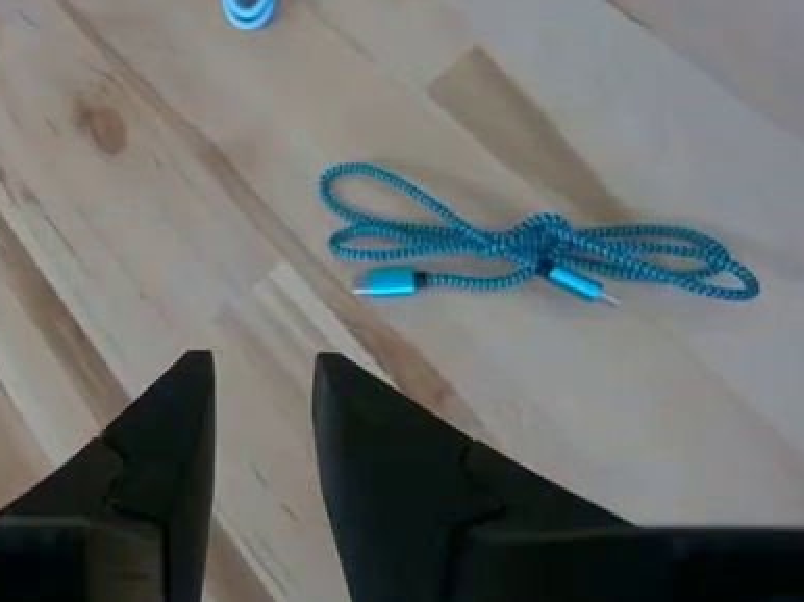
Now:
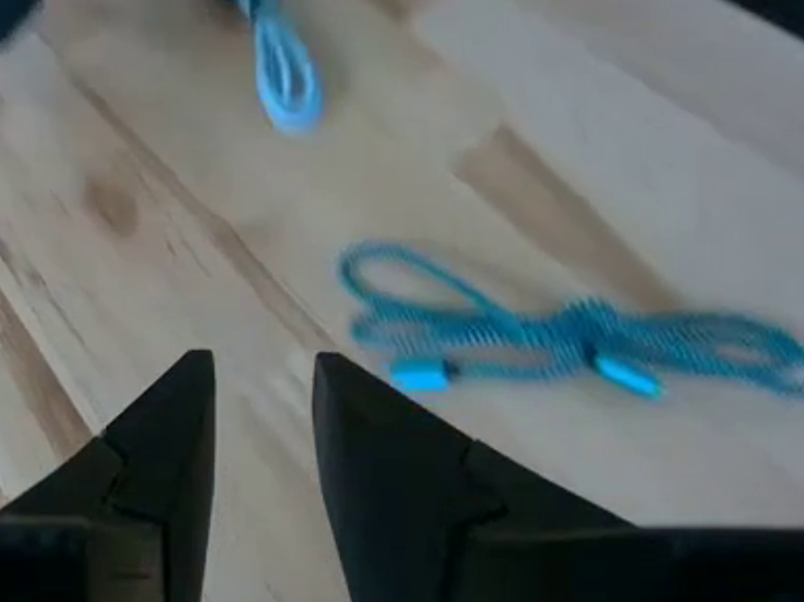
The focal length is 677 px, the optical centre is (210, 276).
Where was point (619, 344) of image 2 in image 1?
[571, 255]
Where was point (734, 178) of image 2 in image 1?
[686, 98]
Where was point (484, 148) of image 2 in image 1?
[458, 72]
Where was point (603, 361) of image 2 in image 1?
[555, 270]
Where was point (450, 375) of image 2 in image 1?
[419, 283]
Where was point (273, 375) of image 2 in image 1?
[259, 287]
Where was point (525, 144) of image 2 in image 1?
[496, 65]
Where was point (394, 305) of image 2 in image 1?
[369, 220]
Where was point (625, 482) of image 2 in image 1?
[568, 375]
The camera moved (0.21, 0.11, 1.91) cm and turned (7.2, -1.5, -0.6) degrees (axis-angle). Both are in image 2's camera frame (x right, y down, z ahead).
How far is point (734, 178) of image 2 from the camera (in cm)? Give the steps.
In image 1: (686, 98)
Lens distortion: small
With the camera's turn undone = (686, 98) rotated by (-7.2, 1.5, 0.6) degrees = (702, 189)
Parallax in x = 702 − 734 = -32 px
Pixels from centre = 702 − 210 = 492 px
Depth = (focal length × move right − pixels from centre × move ahead) ÷ parallax = (677 × 0.21 − 492 × 1.91) ÷ (-32) = (142.17 − 939.72) ÷ (-32) = -797.55 ÷ (-32) = 24.9 cm
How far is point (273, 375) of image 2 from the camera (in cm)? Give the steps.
In image 1: (259, 287)
Lens distortion: small
With the camera's turn undone = (259, 287) rotated by (-7.2, 1.5, 0.6) degrees = (277, 373)
Parallax in x = 277 − 273 = 4 px, too small to triangulate
Depth ≈ 26.5 cm
